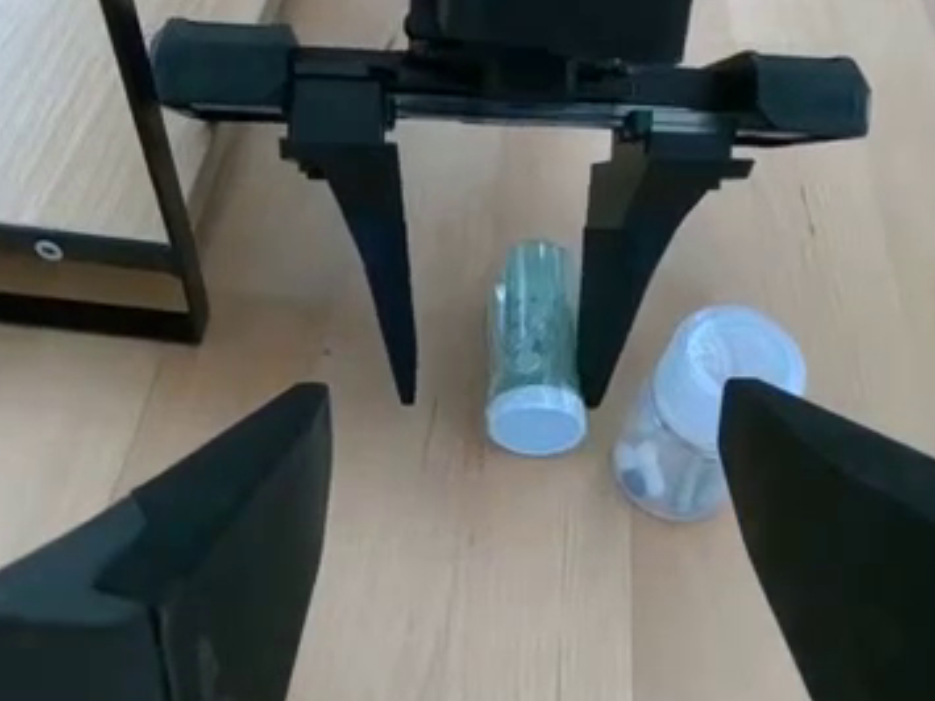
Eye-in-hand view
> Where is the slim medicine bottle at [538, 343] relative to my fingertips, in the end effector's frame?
Right 1.0cm, down 4.6cm, forward 12.2cm
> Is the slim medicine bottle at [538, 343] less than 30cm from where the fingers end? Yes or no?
Yes
